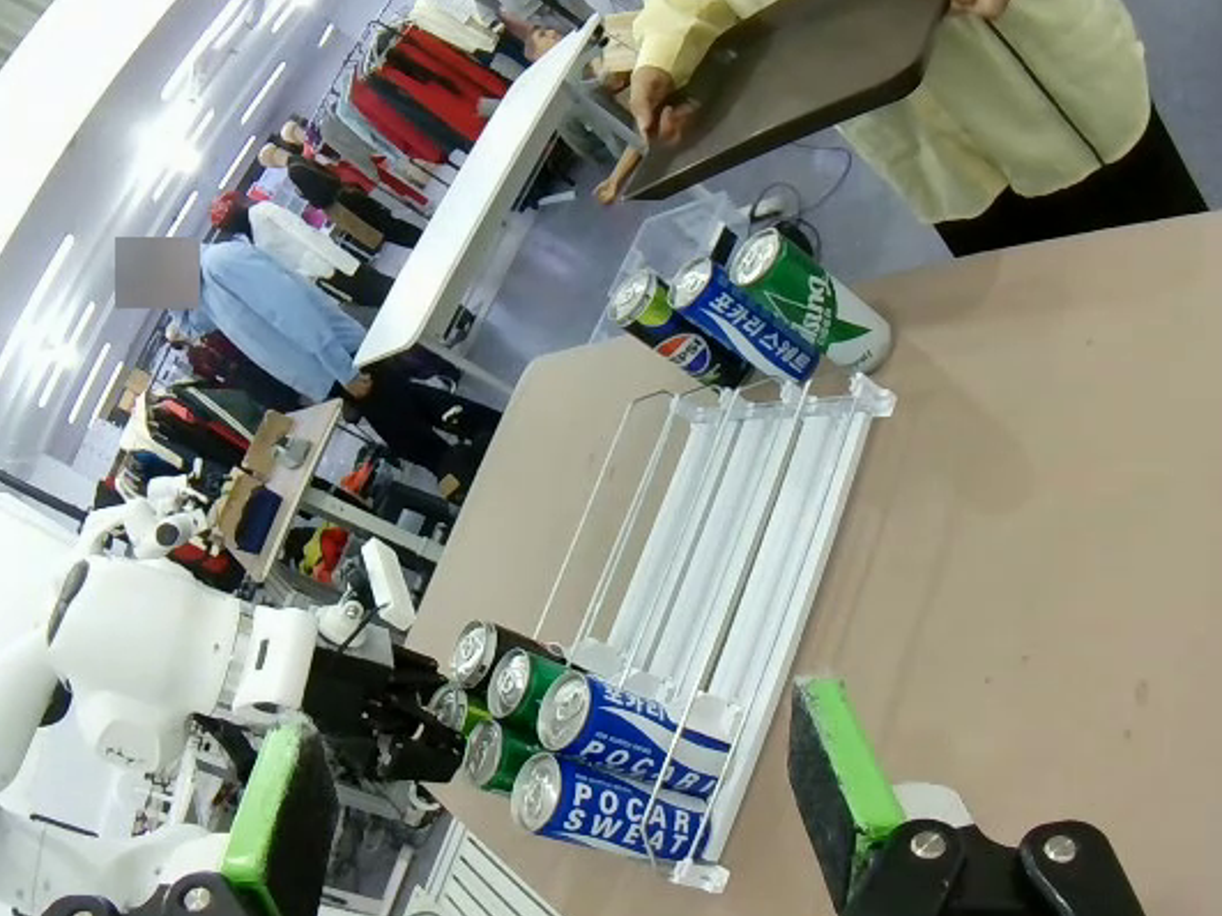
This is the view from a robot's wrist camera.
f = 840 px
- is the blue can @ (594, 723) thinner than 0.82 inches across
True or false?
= False
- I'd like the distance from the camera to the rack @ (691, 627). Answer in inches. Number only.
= 26
